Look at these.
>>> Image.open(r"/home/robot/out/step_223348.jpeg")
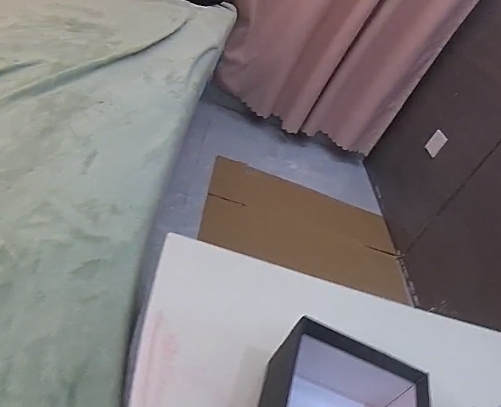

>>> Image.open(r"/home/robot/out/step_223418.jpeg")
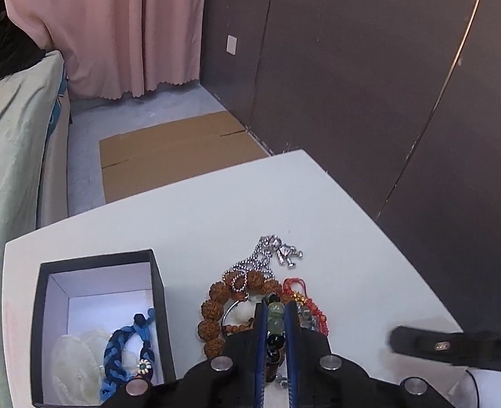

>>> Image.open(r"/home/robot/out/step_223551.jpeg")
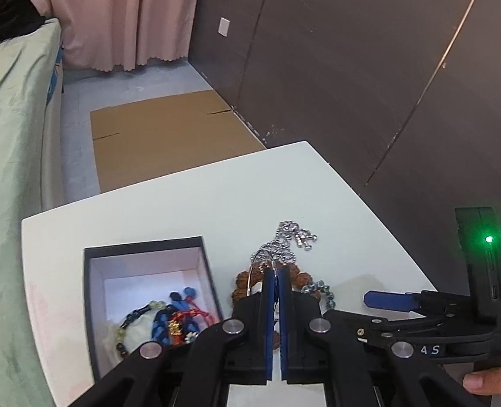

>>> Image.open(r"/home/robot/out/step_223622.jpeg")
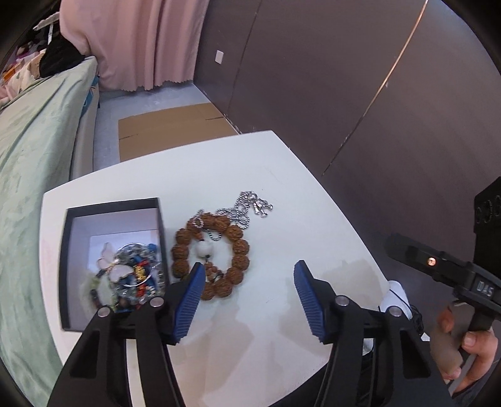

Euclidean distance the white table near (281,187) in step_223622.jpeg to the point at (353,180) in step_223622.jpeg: 45 centimeters.
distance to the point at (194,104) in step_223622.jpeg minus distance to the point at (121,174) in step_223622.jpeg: 96 centimeters.
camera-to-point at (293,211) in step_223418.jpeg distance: 32 centimeters.
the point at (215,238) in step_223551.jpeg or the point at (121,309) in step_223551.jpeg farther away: The point at (215,238) in step_223551.jpeg.
